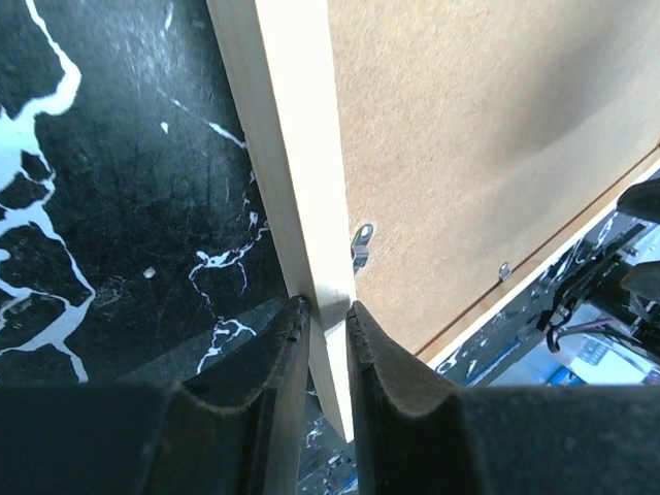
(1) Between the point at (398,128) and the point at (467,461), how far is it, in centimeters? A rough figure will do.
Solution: 11
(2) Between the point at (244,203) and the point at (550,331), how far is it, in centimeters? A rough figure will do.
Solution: 44
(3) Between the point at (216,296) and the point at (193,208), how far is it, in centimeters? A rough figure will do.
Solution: 3
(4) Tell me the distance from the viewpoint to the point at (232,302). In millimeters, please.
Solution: 143
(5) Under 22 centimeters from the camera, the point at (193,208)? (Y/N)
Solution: Y.
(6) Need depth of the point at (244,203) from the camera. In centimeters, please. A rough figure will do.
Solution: 12
